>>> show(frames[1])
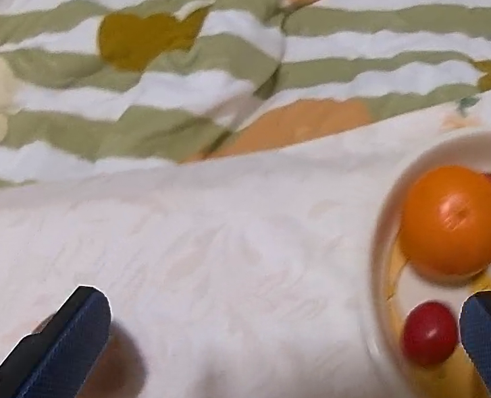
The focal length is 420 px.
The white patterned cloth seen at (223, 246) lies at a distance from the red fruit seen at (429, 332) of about 12.1 cm.
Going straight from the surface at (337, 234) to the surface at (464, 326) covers 13.4 cm.
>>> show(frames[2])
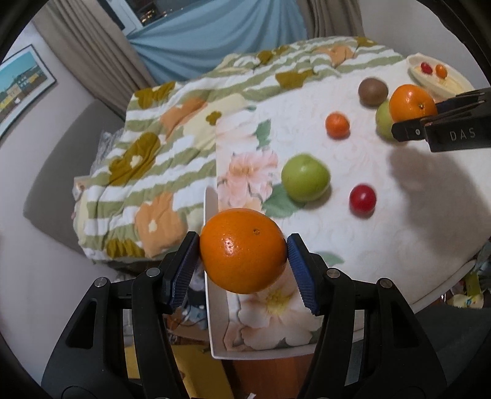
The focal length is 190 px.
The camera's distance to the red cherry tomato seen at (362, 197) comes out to 15.9 cm.
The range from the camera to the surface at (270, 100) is 34.9 cm.
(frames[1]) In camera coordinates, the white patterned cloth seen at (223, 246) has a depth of 23.6 cm.
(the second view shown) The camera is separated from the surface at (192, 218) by 53.6 cm.
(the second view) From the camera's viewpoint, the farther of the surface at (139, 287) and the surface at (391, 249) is the surface at (391, 249).
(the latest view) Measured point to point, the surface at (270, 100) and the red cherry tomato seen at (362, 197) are 27.4 cm apart.
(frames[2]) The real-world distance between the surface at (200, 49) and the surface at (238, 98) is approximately 91.3 cm.
